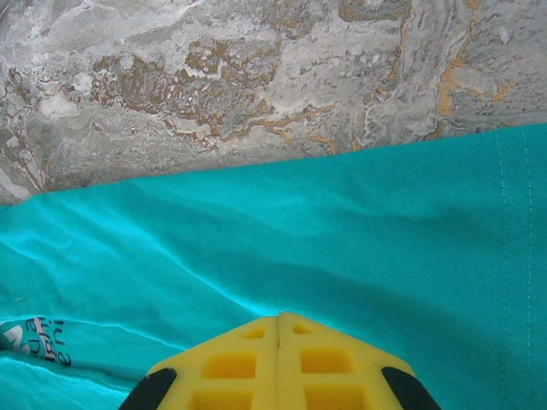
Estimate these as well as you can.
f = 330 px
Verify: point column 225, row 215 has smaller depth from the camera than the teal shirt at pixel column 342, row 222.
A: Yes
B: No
B: No
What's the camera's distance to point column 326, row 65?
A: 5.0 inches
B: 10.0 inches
A: 5.0 inches
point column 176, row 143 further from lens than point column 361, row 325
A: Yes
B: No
A: Yes
